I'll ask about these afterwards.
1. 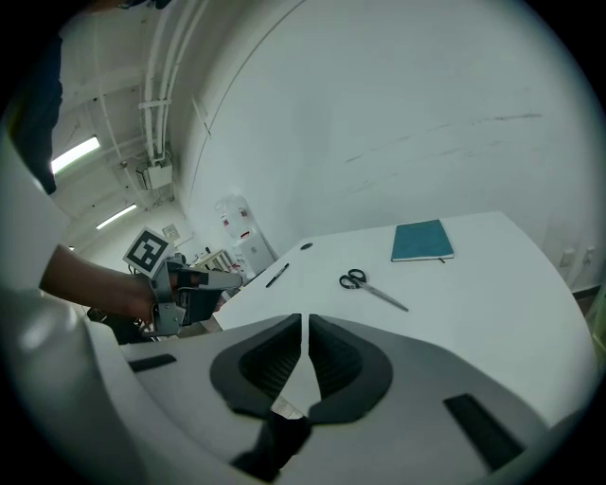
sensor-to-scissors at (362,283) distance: 0.313 metres.
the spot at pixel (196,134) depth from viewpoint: 1.367 metres.
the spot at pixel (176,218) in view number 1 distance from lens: 3.976 metres.
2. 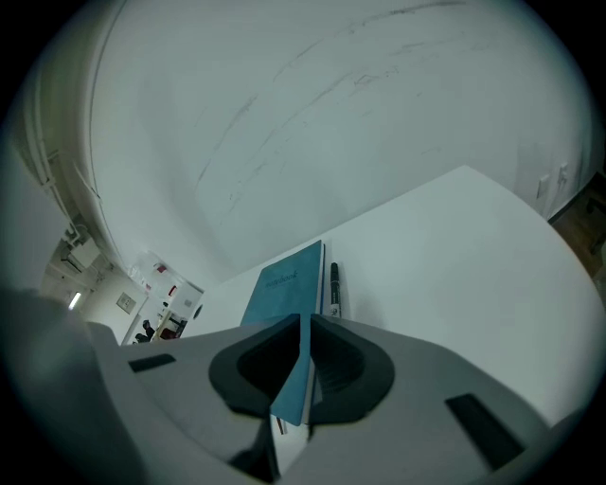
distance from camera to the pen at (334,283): 0.152 metres.
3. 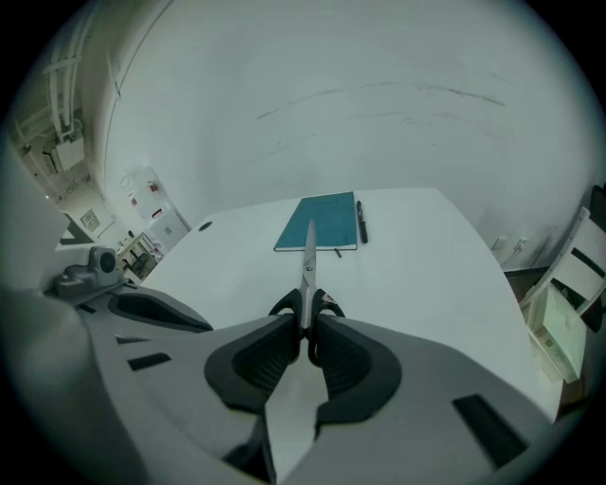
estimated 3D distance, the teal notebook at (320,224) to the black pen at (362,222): 0.082 metres.
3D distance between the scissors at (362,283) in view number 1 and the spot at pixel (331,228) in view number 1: 0.669 metres.
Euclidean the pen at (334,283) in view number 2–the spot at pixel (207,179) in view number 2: 0.528 metres.
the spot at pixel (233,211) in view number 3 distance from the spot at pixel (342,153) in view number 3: 0.488 metres.
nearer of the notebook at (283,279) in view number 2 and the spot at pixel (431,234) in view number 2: The spot at pixel (431,234) in view number 2.
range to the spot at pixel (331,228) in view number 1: 0.951 metres.
